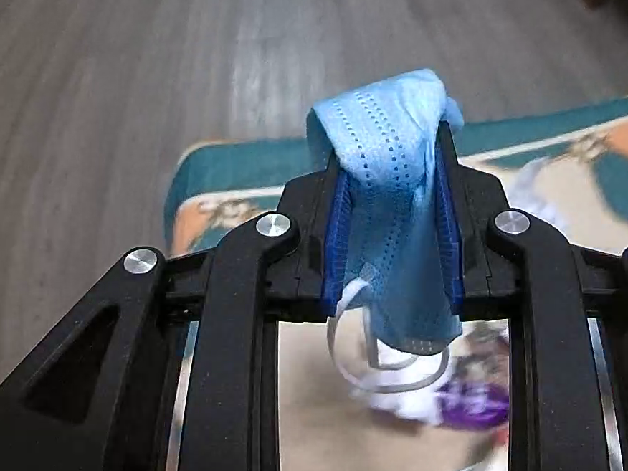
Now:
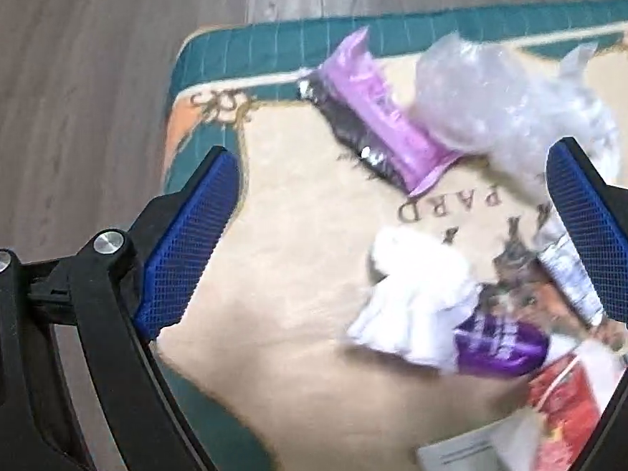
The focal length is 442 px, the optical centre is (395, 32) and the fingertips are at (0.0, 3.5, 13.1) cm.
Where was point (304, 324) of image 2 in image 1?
[309, 393]
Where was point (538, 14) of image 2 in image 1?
[497, 130]
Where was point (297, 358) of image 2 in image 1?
[305, 419]
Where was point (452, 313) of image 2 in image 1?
[432, 379]
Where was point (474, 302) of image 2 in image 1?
[451, 371]
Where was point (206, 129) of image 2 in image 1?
[215, 234]
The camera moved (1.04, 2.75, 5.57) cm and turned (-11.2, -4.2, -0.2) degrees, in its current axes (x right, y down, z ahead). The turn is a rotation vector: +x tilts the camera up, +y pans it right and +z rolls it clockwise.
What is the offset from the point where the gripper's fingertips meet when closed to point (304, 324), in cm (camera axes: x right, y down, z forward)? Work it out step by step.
Match in image 1: (309, 393)
Lens distortion: too large to triangulate
Estimated depth ≈ 19.8 cm
Right of the camera ≈ -4.9 cm
Down from the camera ≈ 15.8 cm
From the fingertips = (right, down, depth) - fingertips = (-4.9, 15.8, 19.8) - (0.0, 3.5, 13.1) = (-4.9, 12.3, 6.7) cm
Between the fingers? no
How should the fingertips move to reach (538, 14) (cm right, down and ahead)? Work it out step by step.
Match in image 1: (497, 130)
Lens distortion: too large to triangulate
Estimated depth ≈ 33.7 cm
Right of the camera ≈ 11.3 cm
Down from the camera ≈ -1.4 cm
From the fingertips = (right, down, depth) - fingertips = (11.3, -1.4, 33.7) - (0.0, 3.5, 13.1) = (11.3, -4.9, 20.6) cm
Between the fingers? no
